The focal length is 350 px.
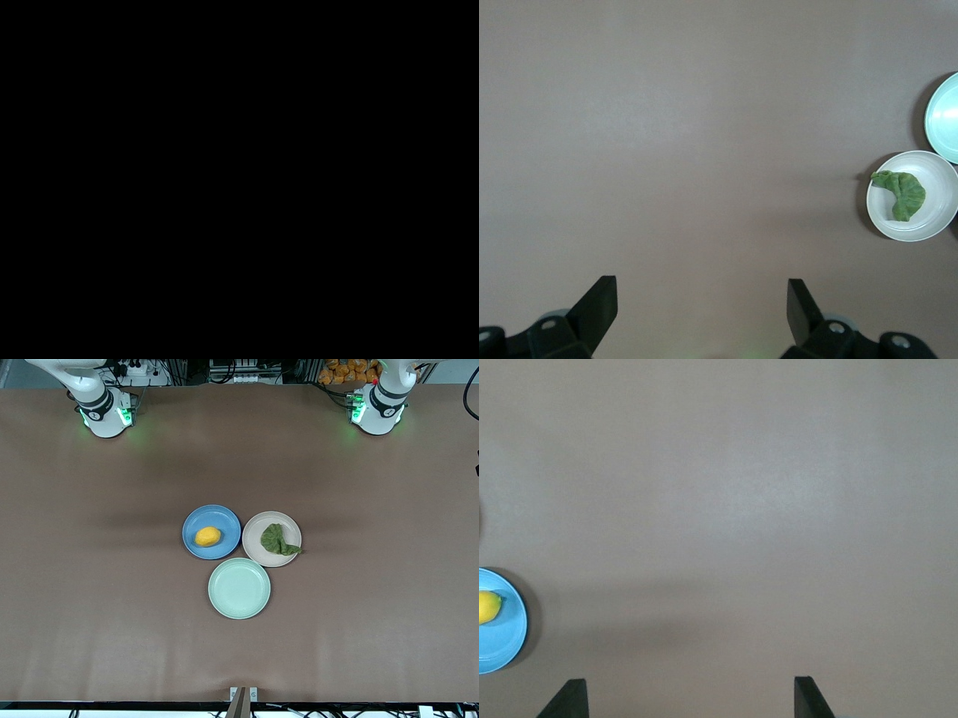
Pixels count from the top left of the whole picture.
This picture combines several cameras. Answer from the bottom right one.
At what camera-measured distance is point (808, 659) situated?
2.143 feet

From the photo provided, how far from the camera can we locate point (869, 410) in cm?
63.6

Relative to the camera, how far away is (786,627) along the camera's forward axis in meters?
0.65

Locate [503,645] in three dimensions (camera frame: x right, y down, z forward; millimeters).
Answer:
(-404, 202, 641)

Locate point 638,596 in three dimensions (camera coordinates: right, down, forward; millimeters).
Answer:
(-149, 108, 648)

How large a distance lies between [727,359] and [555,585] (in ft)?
1.69

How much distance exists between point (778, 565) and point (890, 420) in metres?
0.33

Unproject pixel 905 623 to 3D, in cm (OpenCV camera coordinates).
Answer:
(35.0, 16.0, 65.1)

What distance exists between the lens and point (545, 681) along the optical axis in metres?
0.65

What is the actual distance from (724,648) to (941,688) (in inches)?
16.63

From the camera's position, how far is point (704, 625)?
65.0 cm

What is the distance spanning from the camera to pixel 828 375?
0.63 metres

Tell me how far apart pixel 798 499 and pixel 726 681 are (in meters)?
0.37

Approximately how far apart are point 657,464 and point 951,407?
53.7cm

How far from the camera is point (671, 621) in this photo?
65.0cm

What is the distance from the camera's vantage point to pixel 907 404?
0.64m

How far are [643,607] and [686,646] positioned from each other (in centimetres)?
11.1

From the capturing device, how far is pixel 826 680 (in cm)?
65.5
